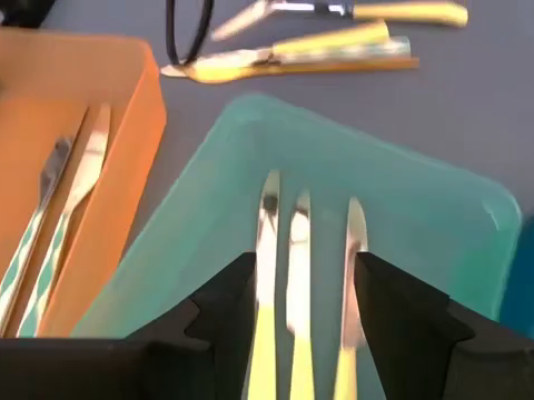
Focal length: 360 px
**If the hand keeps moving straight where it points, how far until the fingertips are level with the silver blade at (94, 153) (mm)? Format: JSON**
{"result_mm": 198}

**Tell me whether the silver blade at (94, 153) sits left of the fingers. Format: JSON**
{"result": true}

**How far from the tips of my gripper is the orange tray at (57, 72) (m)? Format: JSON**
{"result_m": 0.30}

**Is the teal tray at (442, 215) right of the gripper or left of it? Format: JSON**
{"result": "right"}

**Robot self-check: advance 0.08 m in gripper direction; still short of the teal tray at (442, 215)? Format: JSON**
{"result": true}

